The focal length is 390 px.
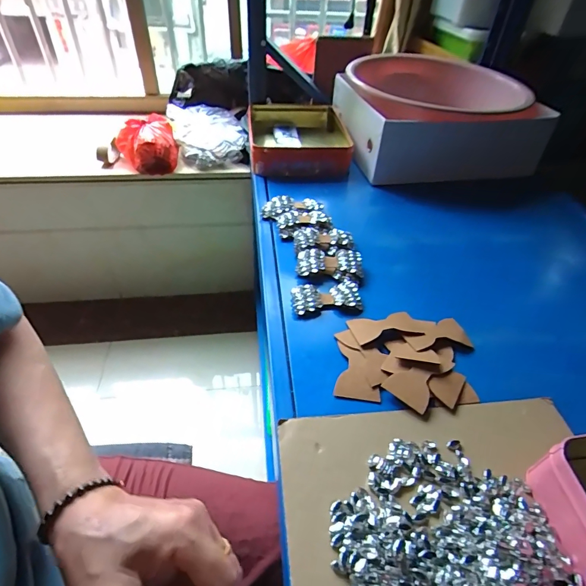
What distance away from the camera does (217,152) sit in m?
1.139

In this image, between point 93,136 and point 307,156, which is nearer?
point 307,156

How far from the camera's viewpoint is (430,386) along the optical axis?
412 mm

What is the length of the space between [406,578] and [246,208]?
1.080 m

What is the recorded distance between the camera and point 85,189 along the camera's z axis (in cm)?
123.5

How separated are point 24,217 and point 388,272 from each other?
1229mm

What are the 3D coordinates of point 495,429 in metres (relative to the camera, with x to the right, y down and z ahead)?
(0.202, 0.137, 0.387)

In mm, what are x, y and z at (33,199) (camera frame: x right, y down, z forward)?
(-825, -298, 1233)

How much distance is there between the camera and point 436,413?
15.74 inches

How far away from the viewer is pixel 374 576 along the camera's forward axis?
0.932 ft

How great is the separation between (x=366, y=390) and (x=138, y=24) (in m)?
1.485

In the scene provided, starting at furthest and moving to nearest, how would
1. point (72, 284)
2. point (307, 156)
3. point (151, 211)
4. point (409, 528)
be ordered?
point (72, 284) → point (151, 211) → point (307, 156) → point (409, 528)

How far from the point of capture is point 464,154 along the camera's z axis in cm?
75.9

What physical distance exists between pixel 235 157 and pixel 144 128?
26.3 centimetres

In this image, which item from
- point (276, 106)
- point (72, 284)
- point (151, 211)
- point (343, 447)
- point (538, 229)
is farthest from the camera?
point (72, 284)

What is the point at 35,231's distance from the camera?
1268 mm

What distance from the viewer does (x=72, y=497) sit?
238 millimetres

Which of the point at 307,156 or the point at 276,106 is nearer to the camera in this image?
the point at 307,156

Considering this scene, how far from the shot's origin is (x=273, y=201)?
2.172ft

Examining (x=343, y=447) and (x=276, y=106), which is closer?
(x=343, y=447)

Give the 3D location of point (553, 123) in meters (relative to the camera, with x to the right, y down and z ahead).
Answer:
(0.515, -0.336, 0.768)

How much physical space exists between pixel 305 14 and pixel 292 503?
1699 mm

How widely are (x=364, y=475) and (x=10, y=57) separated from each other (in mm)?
1962
